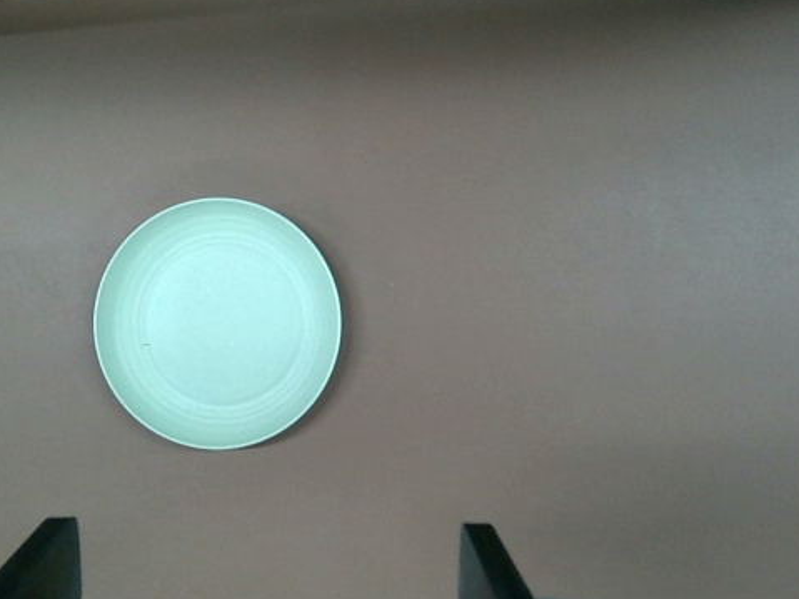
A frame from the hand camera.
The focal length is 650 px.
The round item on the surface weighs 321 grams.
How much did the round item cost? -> Can't tell from the photo
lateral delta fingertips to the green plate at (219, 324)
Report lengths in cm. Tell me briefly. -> I'd say 7.6 cm to the left.
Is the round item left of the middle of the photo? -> Yes, it is
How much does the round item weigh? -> The round item weighs 321 grams.
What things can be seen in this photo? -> A pale green plate, a plain greyish-brown surface and two dark gripper fingers
